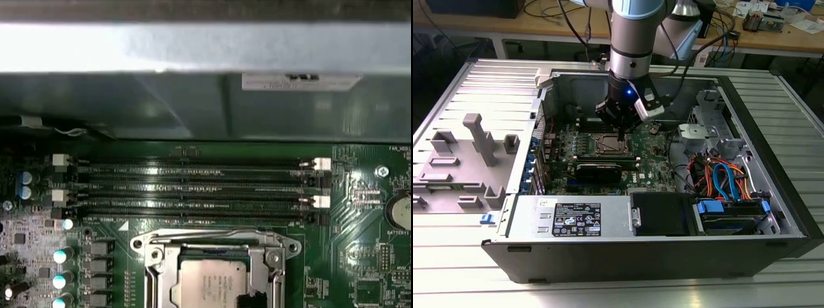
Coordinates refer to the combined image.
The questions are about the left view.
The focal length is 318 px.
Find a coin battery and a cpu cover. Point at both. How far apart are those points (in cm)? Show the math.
Coin battery: at (408, 211), depth ≈ 18.2 cm
Cpu cover: at (157, 285), depth ≈ 18.7 cm
Offset across the image ≈ 15.3 cm
Depth offset = 18.7 - 18.2 = 0.5 cm
Distance = √(offset across the image² + depth offset²) = √(15.3² + 0.5²) = 15.3 cm
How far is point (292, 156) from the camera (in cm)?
18.9
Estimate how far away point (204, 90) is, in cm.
9.5
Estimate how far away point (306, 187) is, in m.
0.184
